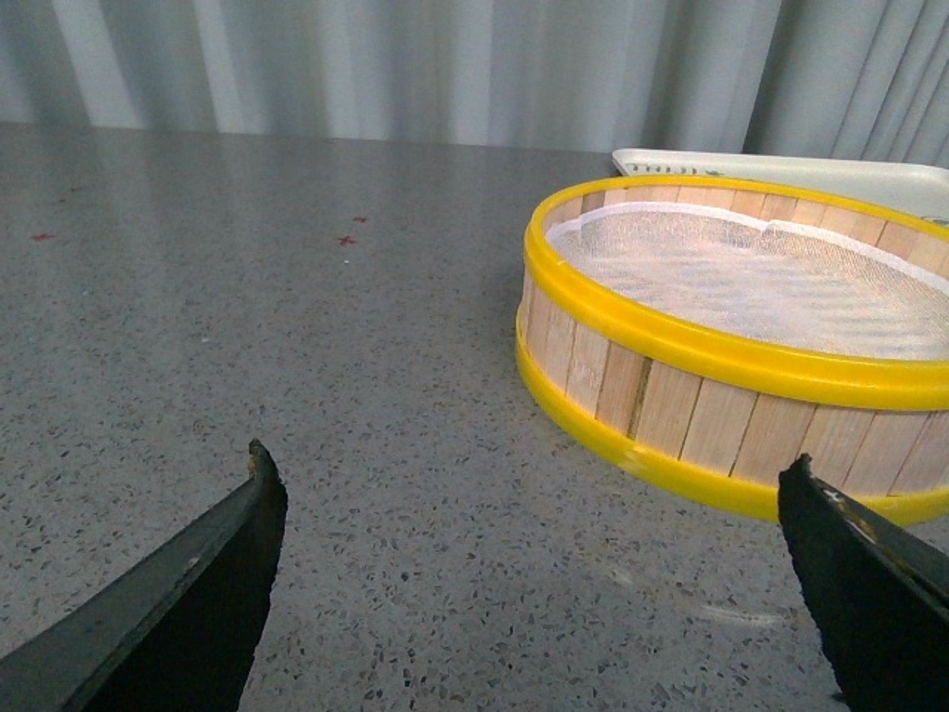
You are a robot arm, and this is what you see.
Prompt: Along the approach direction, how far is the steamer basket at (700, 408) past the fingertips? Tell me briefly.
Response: About 8.9cm.

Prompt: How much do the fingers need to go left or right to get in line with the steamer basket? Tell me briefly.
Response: Around 6.9cm to the right.

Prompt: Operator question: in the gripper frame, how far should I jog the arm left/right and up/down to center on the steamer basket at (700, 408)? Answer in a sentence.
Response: It's 6.9cm to the right and 4.4cm down in the gripper's frame.

